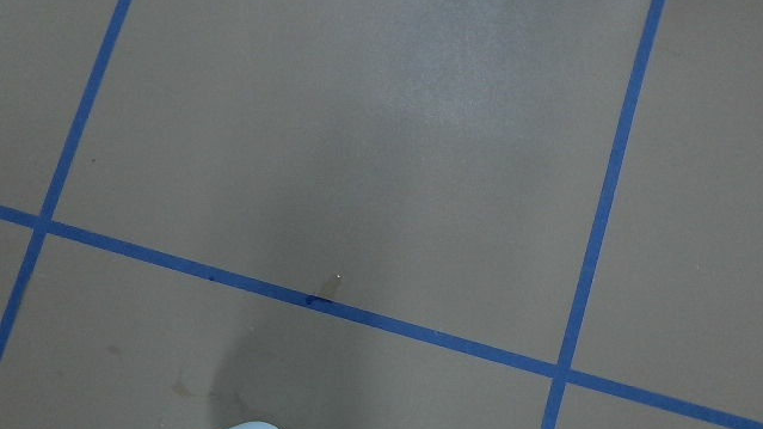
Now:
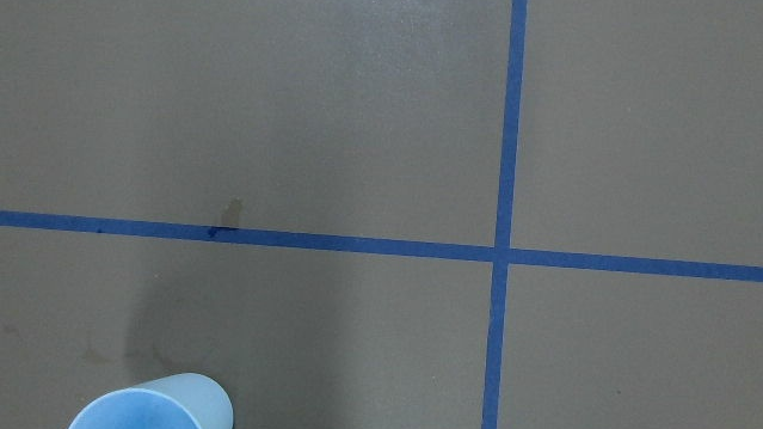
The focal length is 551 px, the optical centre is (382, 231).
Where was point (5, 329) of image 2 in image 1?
[109, 348]
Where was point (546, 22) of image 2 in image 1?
[637, 175]
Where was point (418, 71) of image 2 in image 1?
[517, 195]
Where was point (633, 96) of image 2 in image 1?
[703, 255]
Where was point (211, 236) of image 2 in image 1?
[308, 303]
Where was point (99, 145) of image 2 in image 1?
[228, 203]
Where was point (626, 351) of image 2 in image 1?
out of view
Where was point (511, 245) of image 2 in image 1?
[572, 366]
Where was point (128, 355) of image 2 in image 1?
[212, 394]
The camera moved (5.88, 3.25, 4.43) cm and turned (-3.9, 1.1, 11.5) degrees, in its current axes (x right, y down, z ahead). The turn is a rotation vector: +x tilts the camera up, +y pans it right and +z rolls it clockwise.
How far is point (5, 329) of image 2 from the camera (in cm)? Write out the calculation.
In image 1: (109, 348)
Lens distortion: small
With the camera's turn undone = (109, 348) rotated by (3.9, -1.1, -11.5) degrees = (125, 363)
Parallax in x = 125 − 5 = 120 px
Pixels from centre = 125 − 382 = -257 px
Depth = (focal length × move right − pixels from centre × move ahead) / parallax = (551 × 5.88 − (-257) × 4.43) / 120 = (3239.88 − (-1138.51)) / 120 = 4378.39 / 120 = 36.5 cm
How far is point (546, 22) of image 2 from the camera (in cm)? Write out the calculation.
In image 1: (637, 175)
Lens distortion: small
With the camera's turn undone = (637, 175) rotated by (3.9, -1.1, -11.5) degrees = (607, 89)
Parallax in y = 89 − 22 = 67 px
Pixels from centre = 89 − 231 = -142 px
Depth = (focal length × move down − pixels from centre × move ahead) / parallax = (551 × 3.25 − (-142) × 4.43) / 67 = (1790.75 − (-629.06)) / 67 = 2419.81 / 67 = 36.1 cm
